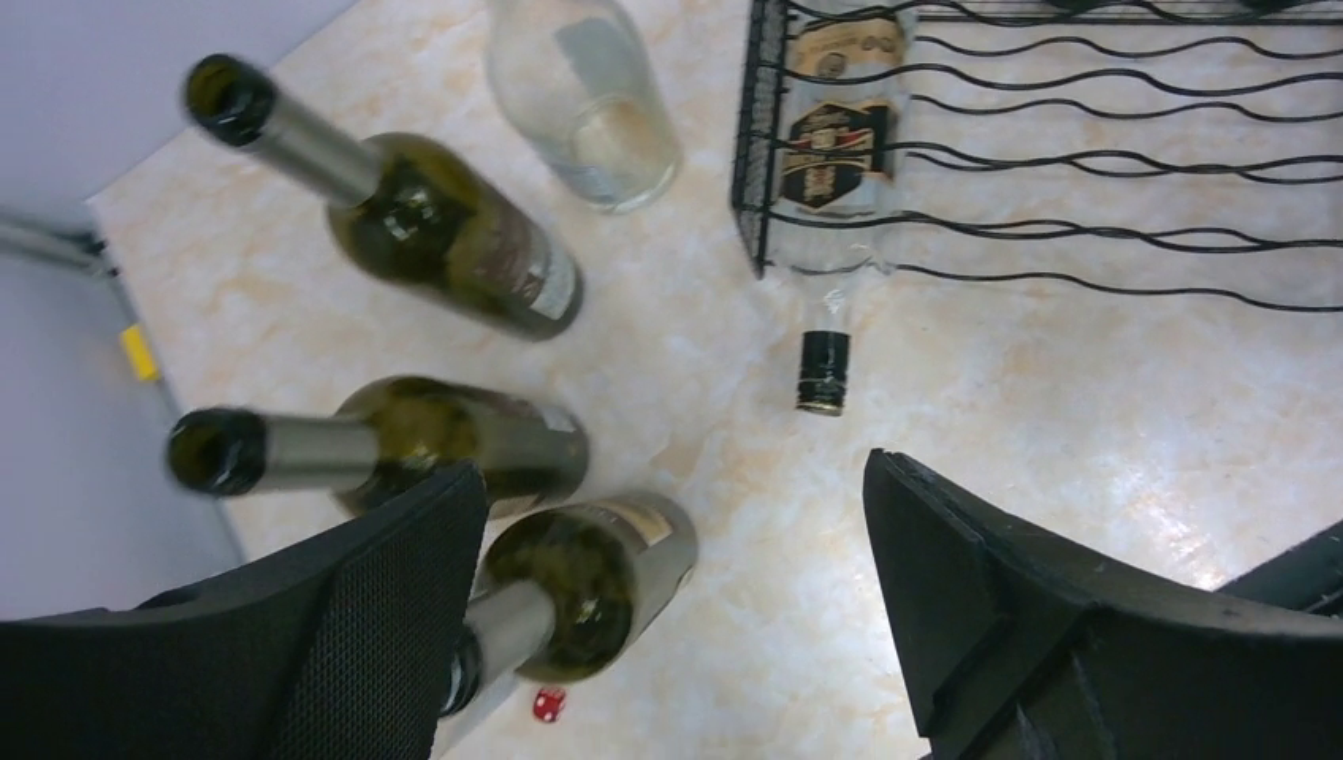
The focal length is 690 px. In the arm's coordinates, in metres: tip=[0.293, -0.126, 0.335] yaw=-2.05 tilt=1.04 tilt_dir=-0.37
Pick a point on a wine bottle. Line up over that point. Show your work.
Wine bottle: pixel (426, 225)
Going straight down, the gripper lands at: (768, 483)
Offset right in the image ≈ -0.142 m
Offset up in the image ≈ 0.112 m
Image right, in the arm's axes = (cos(yaw), sin(yaw)) = (cos(-2.05), sin(-2.05)) = (-0.461, -0.887)
Image up, in the arm's axes = (-sin(yaw), cos(yaw)) = (0.887, -0.461)
Move = offset right · image right + offset up · image up = -0.142 · (-0.461, -0.887) + 0.112 · (0.887, -0.461) = (0.165, 0.074) m
Goal = tip + move = (0.293, -0.126) + (0.165, 0.074) = (0.458, -0.052) m
Distance to move = √(0.165² + 0.074²) = 0.181 m
Lined up to begin with (within 0.02 m)? 0.181 ≥ 0.02, so no
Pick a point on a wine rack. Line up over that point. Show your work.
Wine rack: pixel (1117, 146)
Going straight down, the gripper lands at: (768, 483)
Offset right in the image ≈ 0.233 m
Offset up in the image ≈ 0.219 m
Image right, in the arm's axes = (cos(yaw), sin(yaw)) = (cos(-2.05), sin(-2.05)) = (-0.461, -0.887)
Image up, in the arm's axes = (-sin(yaw), cos(yaw)) = (0.887, -0.461)
Move = offset right · image right + offset up · image up = 0.233 · (-0.461, -0.887) + 0.219 · (0.887, -0.461) = (0.087, -0.308) m
Goal = tip + move = (0.293, -0.126) + (0.087, -0.308) = (0.380, -0.434) m
Distance to move = √(0.087² + (-0.308)²) = 0.320 m
Lined up to begin with (within 0.02 m)? 0.320 ≥ 0.02, so no
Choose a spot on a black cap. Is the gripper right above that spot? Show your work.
Black cap: pixel (822, 376)
Going straight down, the gripper lands at: (768, 483)
Offset right in the image ≈ 0.036 m
Offset up in the image ≈ 0.060 m
Image right, in the arm's axes = (cos(yaw), sin(yaw)) = (cos(-2.05), sin(-2.05)) = (-0.461, -0.887)
Image up, in the arm's axes = (-sin(yaw), cos(yaw)) = (0.887, -0.461)
Move = offset right · image right + offset up · image up = 0.036 · (-0.461, -0.887) + 0.060 · (0.887, -0.461) = (0.037, -0.060) m
Goal = tip + move = (0.293, -0.126) + (0.037, -0.060) = (0.330, -0.186) m
Distance to move = √(0.037² + (-0.060)²) = 0.070 m
Lined up (within 0.02 m)? 0.070 ≥ 0.02, so no
